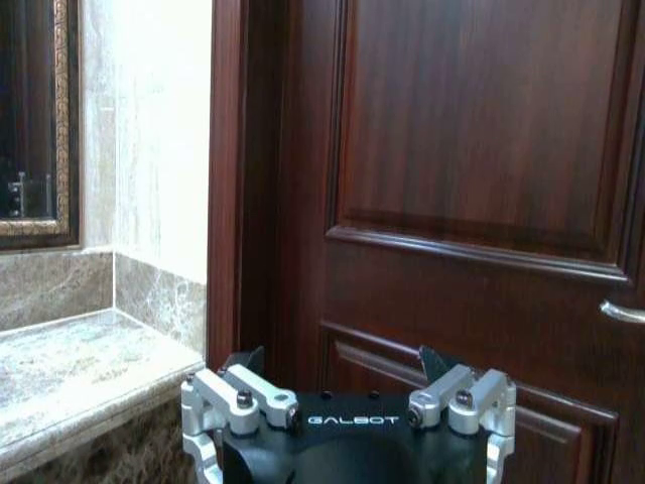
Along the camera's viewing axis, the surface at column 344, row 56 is 23 inches out.
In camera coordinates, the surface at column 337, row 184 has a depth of 23 inches.
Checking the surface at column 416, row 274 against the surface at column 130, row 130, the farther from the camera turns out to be the surface at column 130, row 130.
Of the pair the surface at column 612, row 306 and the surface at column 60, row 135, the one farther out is the surface at column 60, row 135.
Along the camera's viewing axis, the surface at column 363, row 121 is 22 inches out.
